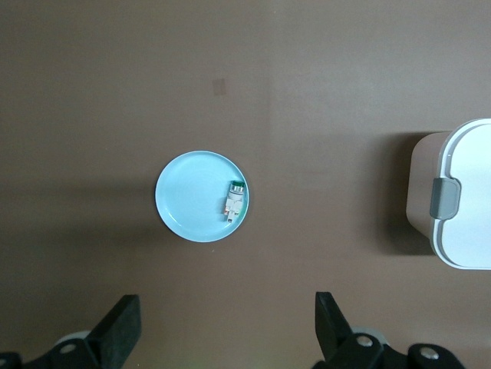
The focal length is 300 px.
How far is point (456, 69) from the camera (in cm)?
56.2
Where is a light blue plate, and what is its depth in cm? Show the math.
Position in the image: (187, 199)
Endpoints: (154, 196), (248, 196)
Apparent size = 248 - 154 = 94 px
Real size: about 18.8 cm
Depth = focal length * real size / apparent size = 300 * 18.8 / 94 = 60.0 cm
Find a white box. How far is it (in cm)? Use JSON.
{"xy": [468, 223], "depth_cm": 45.9}
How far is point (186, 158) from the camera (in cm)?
58.5
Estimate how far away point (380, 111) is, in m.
0.57
